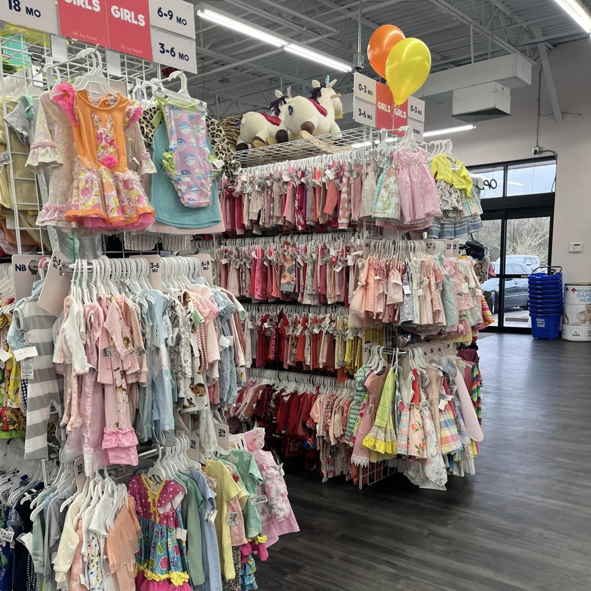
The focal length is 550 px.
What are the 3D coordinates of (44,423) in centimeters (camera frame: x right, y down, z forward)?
(-96, 49, 211)

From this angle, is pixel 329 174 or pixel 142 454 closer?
pixel 142 454

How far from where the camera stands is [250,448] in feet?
8.86

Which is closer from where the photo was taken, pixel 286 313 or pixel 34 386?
pixel 34 386

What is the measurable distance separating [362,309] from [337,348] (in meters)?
0.53

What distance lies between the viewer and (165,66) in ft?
8.63

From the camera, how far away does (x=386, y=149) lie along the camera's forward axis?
12.7ft

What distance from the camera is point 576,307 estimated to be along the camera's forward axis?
10.2m

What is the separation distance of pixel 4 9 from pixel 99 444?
166cm

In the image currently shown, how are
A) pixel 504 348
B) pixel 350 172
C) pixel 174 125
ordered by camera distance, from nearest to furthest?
pixel 174 125 → pixel 350 172 → pixel 504 348

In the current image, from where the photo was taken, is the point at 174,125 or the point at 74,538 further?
the point at 174,125

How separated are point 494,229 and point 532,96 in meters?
2.74

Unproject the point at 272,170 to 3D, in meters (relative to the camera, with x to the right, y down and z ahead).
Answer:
(-0.19, -1.03, 4.52)

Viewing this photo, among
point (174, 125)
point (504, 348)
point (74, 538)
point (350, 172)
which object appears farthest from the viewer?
point (504, 348)

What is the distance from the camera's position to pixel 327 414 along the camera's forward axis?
4.11m

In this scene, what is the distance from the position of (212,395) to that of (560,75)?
11.0 metres

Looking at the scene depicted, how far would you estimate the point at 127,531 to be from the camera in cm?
209

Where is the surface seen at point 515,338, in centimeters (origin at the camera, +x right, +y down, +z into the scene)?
(435, 85, 1089)

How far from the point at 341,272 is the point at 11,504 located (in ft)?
8.54

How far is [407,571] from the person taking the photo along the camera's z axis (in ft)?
9.58

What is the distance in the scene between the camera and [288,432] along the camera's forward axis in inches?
171

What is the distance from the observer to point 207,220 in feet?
8.40

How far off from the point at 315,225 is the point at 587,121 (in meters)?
8.50
